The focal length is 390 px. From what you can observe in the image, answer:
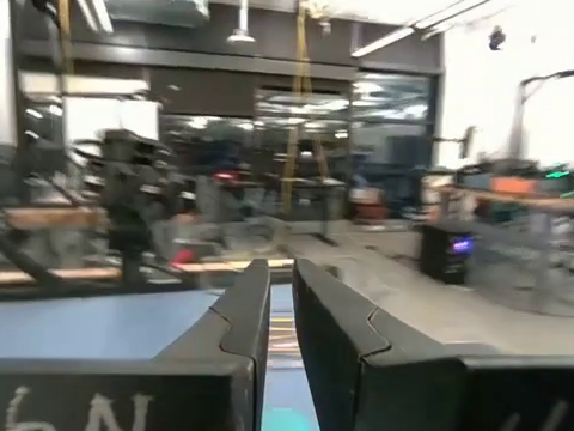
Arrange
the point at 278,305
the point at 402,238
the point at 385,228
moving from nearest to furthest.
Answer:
the point at 278,305
the point at 402,238
the point at 385,228

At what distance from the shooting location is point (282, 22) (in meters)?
4.957

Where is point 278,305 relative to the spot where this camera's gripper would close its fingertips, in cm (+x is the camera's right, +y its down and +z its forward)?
(-1.6, 13.2, 53.9)

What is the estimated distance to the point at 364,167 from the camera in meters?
5.306

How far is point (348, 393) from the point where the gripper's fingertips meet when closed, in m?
0.045

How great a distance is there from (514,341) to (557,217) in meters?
1.638

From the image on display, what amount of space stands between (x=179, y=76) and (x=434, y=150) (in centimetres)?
349.2

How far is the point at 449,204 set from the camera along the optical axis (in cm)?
404.9

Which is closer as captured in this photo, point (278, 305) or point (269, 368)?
point (269, 368)

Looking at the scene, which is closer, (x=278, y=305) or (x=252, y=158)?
(x=278, y=305)

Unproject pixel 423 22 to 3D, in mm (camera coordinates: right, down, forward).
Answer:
(1795, -2551, 5272)

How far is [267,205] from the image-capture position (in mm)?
4944

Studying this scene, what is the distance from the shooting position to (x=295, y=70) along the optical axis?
16.574ft

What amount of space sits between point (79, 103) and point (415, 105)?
420.0cm

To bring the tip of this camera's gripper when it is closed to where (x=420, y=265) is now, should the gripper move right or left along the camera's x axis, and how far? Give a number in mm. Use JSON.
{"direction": "right", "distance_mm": 1234}

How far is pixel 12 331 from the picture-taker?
1.636 feet

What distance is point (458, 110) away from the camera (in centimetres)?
528.3

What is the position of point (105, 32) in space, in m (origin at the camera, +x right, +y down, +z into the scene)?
(-2.205, -2.224, 4.511)

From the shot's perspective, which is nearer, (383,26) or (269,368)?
(269,368)

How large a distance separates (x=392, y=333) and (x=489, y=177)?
4.192 m

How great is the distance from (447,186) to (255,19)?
3.076 metres

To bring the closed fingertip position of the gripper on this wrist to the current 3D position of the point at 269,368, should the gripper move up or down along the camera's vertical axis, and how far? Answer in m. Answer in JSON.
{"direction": "down", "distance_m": 0.164}

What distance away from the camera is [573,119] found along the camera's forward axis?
4.565m

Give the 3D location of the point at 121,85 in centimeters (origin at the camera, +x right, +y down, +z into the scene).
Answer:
(-203.3, -159.4, 458.3)

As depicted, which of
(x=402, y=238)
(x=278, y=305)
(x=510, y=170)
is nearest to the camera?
(x=278, y=305)

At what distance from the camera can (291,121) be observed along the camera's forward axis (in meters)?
5.091

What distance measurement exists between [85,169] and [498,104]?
18.077 ft
